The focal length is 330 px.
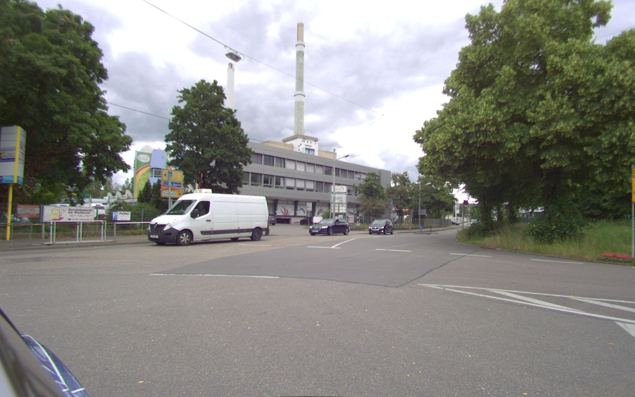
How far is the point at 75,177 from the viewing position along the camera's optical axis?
61.4 feet

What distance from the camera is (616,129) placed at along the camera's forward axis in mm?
12559

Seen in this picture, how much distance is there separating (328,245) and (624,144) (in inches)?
479

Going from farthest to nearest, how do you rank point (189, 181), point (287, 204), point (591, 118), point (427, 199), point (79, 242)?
point (427, 199) → point (287, 204) → point (189, 181) → point (79, 242) → point (591, 118)

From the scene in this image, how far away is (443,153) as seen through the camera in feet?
56.4

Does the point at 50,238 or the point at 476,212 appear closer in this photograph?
the point at 50,238

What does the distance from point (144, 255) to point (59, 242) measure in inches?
304

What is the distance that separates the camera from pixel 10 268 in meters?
8.01

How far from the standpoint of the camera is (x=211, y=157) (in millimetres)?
23770

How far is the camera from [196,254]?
442 inches

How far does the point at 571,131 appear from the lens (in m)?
13.4

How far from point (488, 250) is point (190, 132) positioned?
24298 millimetres

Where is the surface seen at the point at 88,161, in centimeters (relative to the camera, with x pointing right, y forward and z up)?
(-1538, 2264, 239)

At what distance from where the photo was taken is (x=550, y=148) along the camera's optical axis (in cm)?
1501

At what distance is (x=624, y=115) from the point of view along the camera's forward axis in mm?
12518

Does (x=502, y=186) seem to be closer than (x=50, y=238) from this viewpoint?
No

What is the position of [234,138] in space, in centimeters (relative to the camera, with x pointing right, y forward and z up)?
(-585, 2485, 434)

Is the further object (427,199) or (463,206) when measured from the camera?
(427,199)

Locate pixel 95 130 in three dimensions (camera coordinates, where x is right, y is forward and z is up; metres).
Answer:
(-11.35, 17.23, 3.38)

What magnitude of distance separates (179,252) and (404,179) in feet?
170

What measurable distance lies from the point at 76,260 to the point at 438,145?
15.4m

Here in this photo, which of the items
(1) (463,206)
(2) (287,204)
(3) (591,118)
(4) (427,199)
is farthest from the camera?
(4) (427,199)

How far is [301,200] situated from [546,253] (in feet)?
156
